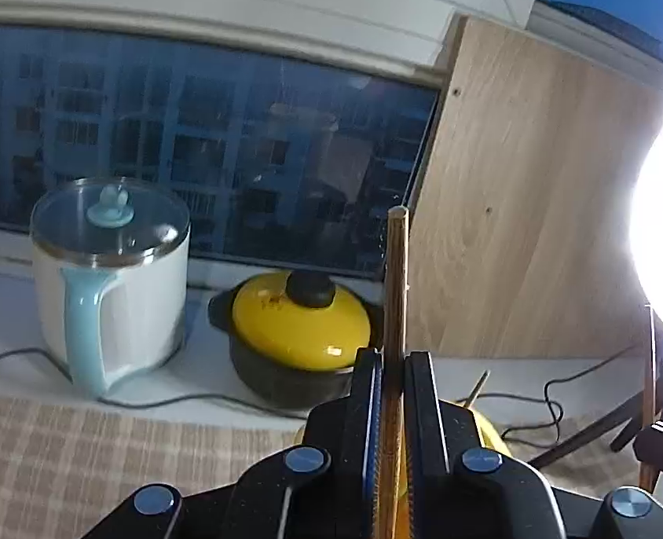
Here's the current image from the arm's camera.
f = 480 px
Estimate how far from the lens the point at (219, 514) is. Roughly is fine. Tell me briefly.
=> About 0.07 m.
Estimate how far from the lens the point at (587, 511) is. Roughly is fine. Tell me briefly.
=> About 0.07 m.
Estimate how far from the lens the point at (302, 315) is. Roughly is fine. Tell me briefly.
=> About 0.47 m.
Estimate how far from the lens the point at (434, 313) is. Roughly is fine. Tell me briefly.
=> About 0.59 m.
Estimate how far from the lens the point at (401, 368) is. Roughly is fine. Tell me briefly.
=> About 0.12 m.
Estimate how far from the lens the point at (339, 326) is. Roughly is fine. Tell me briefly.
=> About 0.48 m.
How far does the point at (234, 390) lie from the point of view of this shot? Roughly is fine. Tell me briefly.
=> Close to 0.49 m.
